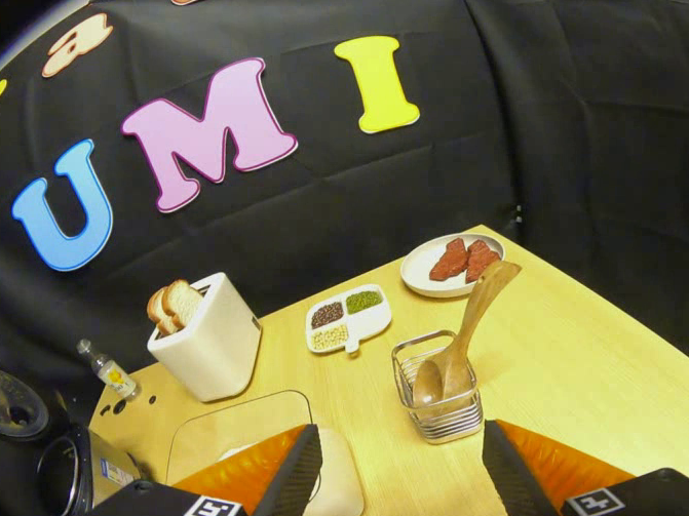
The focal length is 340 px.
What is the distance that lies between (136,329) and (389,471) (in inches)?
29.85

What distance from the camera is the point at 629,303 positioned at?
0.634 meters

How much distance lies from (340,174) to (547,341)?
0.619 m

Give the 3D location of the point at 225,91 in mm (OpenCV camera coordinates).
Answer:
(-292, -438, 636)

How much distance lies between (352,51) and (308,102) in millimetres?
201

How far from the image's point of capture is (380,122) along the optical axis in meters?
0.771

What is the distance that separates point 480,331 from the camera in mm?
434

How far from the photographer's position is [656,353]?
248 millimetres

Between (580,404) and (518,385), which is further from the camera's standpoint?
(518,385)

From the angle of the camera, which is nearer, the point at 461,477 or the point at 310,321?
the point at 461,477

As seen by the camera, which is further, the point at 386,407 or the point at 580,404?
the point at 386,407

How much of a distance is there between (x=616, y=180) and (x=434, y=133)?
500mm

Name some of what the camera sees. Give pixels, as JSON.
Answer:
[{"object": "wire chopstick holder", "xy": [441, 390]}]

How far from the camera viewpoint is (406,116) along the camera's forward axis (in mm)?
782

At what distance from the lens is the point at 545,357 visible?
1.116ft

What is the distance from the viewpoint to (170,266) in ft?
2.383

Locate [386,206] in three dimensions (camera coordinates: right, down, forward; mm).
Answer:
(107, -153, 844)

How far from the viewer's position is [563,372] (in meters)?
0.307
